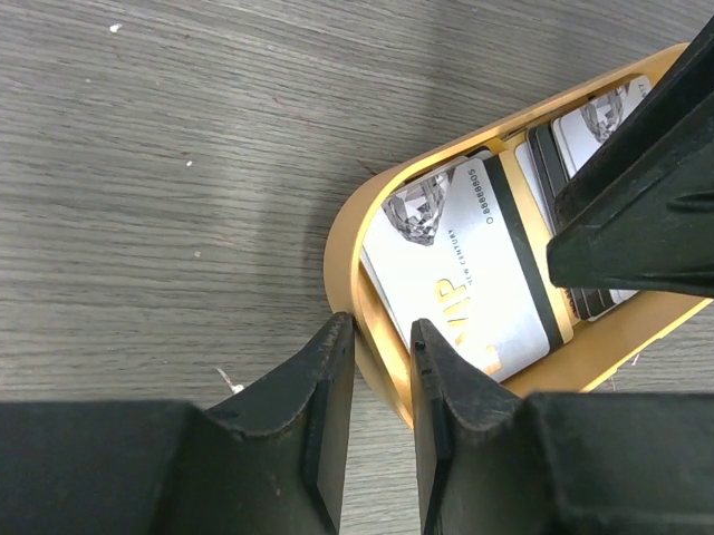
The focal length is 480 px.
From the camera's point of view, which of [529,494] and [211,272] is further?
[211,272]

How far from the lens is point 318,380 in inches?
3.66

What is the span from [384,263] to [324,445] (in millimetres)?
102

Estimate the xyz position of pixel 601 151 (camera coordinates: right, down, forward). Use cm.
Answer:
(7.2, -3.5, 13.8)

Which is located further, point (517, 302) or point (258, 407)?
point (517, 302)

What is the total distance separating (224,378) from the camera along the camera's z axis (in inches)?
6.76

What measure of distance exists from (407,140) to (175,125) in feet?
0.273

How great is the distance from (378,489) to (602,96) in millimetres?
188

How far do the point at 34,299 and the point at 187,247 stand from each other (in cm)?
4.7

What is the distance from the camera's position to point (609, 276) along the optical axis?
0.120 meters

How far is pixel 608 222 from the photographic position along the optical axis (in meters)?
0.112

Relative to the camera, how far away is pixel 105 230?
15.7cm

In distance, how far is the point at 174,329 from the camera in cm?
16.5

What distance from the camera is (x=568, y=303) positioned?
0.203 meters

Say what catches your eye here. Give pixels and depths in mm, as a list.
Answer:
- credit cards (462, 268): 184 mm
- orange tray (344, 241): 153 mm

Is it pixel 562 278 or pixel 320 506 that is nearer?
pixel 320 506

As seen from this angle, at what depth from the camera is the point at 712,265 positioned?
0.108m

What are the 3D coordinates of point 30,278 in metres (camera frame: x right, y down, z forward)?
(-0.099, 0.003, 0.152)
